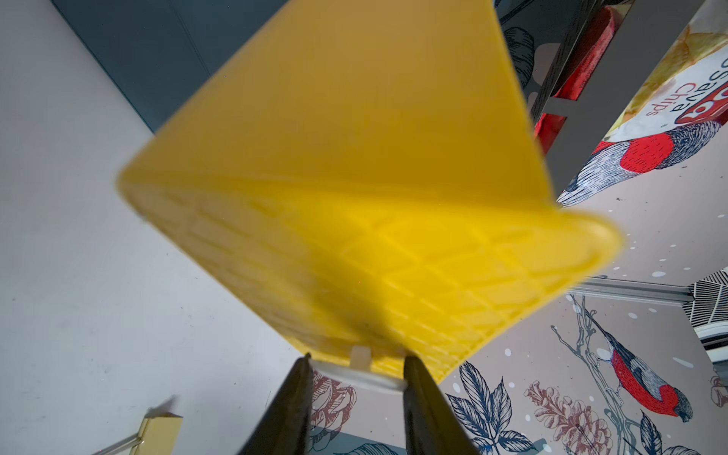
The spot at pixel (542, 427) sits 58 cm from the camera.
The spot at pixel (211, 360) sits 28 cm from the camera.
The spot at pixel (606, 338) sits 66 cm from the camera.
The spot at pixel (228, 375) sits 31 cm from the camera.
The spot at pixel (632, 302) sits 70 cm from the camera.
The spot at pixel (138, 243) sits 20 cm from the camera.
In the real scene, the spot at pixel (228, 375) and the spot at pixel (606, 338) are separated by 88 cm, point to point.
